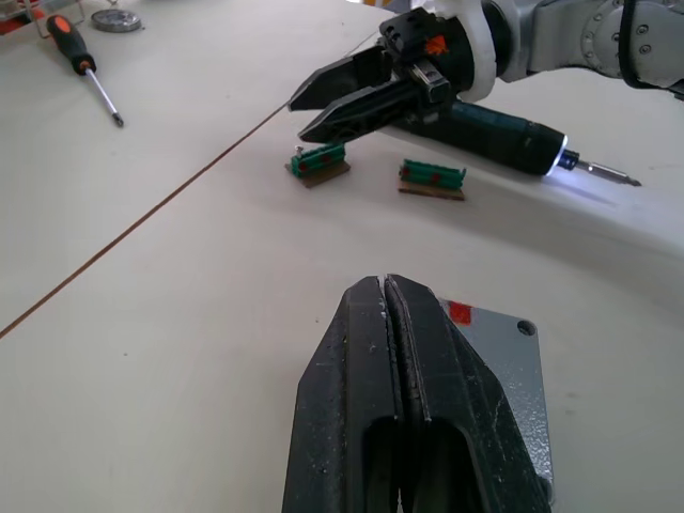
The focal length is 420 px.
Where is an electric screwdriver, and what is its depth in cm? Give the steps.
Position in the image: (498, 130)
Endpoints: (514, 168), (530, 122)
Size in the image = sqrt((530 - 514)^2 + (168 - 122)^2) = 49 px
Physical size ≈ 3.9 cm
Depth = focal length * physical size / size in the image = 420 * 3.9 / 49 = 33.4 cm
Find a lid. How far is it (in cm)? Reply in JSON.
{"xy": [502, 363], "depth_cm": 16.1}
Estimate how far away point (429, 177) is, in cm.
31.7
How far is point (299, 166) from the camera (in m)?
0.30
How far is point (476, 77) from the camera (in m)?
0.26
